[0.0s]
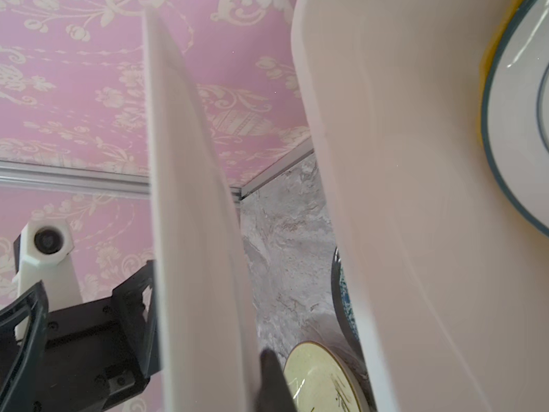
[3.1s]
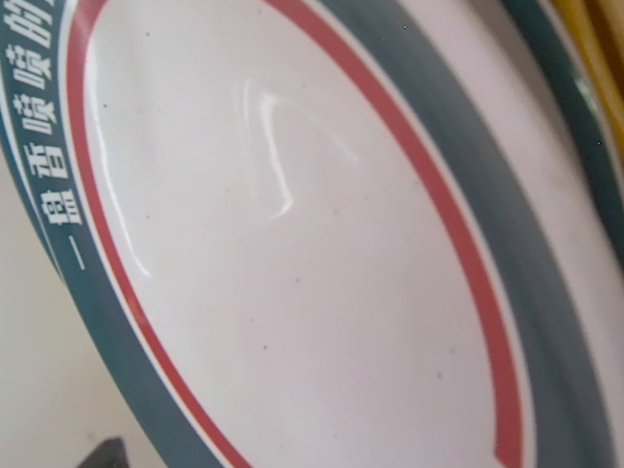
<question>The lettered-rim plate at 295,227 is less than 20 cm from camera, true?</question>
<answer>Yes</answer>
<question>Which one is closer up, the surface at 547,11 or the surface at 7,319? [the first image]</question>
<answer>The surface at 7,319</answer>
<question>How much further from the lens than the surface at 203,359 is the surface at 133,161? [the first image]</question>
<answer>58.9 cm</answer>
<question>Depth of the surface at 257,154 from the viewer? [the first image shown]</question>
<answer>65.9 cm</answer>
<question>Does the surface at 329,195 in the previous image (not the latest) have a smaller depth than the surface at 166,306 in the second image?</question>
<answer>No</answer>
